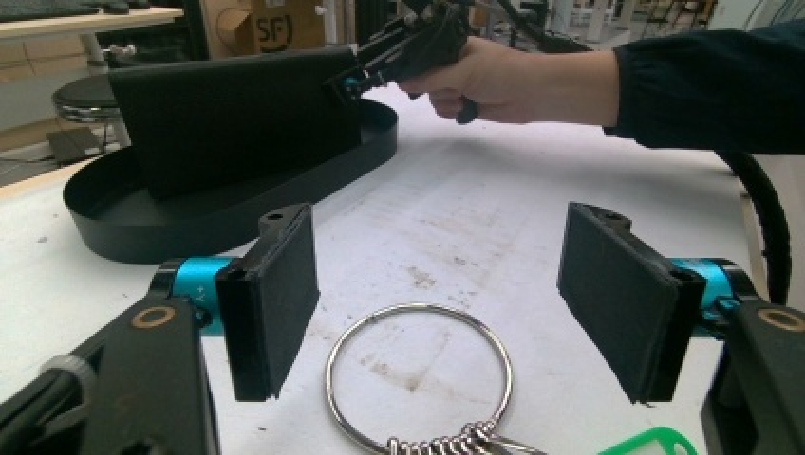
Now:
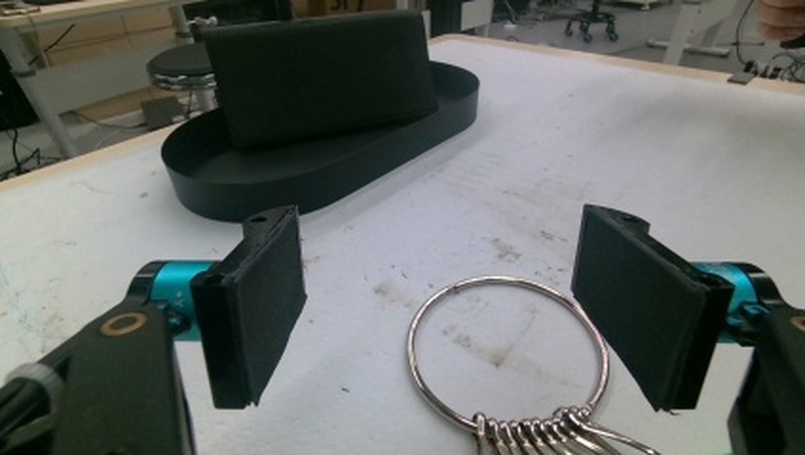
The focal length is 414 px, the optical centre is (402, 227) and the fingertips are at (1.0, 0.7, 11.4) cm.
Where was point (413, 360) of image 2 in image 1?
[331, 392]
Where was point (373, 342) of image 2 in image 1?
[291, 377]
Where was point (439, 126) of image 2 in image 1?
[361, 159]
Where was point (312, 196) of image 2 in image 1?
[230, 234]
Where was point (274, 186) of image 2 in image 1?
[188, 227]
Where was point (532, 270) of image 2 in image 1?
[446, 295]
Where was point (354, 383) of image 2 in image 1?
[271, 421]
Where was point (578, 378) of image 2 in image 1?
[485, 394]
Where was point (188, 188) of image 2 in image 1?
[95, 231]
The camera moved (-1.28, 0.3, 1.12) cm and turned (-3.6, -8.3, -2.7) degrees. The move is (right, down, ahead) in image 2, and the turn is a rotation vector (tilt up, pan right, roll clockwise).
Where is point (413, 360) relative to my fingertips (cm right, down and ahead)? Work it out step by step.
Match in image 1: (331, 392)
Lens distortion: small
Without the rotation = (331, 392) rotated by (3.6, 8.3, 2.7) degrees = (386, 358)
Parallax in x = 386 - 413 = -27 px
Pixels from centre = 386 - 402 = -16 px
Depth = (focal length * move right - pixels from centre * move ahead) / parallax = (414 * (-1.28) - (-16) * 1.12) / (-27) = (-529.92 - (-17.92)) / (-27) = -512 / (-27) = 19.0 cm
Right of the camera = (x - centre x) * depth / focal length = (413 - 402) * 19.0 / 414 = 0.5 cm
Down from the camera = (y - centre y) * depth / focal length = (360 - 227) * 19.0 / 414 = 6.1 cm
Offset = (right, down, depth) - fingertips = (0.5, 6.1, 19.0) - (1.0, 0.7, 11.4) = (-0.5, 5.4, 7.6) cm
Between the fingers? no
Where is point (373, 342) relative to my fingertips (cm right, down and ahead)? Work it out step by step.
Match in image 1: (291, 377)
Lens distortion: small
Without the rotation = (291, 377) rotated by (3.6, 8.3, 2.7) degrees = (349, 341)
Parallax in x = 349 - 373 = -24 px
Pixels from centre = 349 - 402 = -53 px
Depth = (focal length * move right - pixels from centre * move ahead) / parallax = (414 * (-1.28) - (-53) * 1.12) / (-24) = (-529.92 - (-59.36)) / (-24) = -470.56 / (-24) = 19.6 cm
Right of the camera = (x - centre x) * depth / focal length = (373 - 402) * 19.6 / 414 = -1.4 cm
Down from the camera = (y - centre y) * depth / focal length = (342 - 227) * 19.6 / 414 = 5.4 cm
Offset = (right, down, depth) - fingertips = (-1.4, 5.4, 19.6) - (1.0, 0.7, 11.4) = (-2.4, 4.7, 8.2) cm
Between the fingers? no
